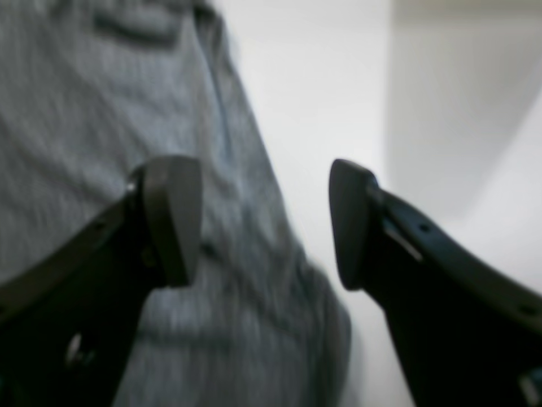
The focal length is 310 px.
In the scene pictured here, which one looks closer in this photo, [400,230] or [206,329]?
[400,230]

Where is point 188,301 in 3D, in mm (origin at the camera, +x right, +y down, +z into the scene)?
(-43, 51, 160)

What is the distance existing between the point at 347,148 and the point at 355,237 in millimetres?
120

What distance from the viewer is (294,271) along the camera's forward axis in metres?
0.172

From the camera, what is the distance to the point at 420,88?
0.727ft

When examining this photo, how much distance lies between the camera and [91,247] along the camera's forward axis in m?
0.069

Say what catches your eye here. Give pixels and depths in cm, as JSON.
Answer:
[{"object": "t-shirt", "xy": [14, 112], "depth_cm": 18.0}]

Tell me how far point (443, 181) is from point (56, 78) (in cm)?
25.4

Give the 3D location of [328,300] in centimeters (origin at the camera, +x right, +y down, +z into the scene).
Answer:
(3.1, 5.3, 17.0)

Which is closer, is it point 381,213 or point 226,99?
point 381,213

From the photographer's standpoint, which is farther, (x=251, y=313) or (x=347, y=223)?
(x=251, y=313)

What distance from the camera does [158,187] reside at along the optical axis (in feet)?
0.255

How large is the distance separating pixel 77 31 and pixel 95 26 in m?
0.012

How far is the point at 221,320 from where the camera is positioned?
159 mm

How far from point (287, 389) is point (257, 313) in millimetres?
39

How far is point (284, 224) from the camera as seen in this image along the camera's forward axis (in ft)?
0.586

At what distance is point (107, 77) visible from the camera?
194mm

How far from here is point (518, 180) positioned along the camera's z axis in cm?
20.9
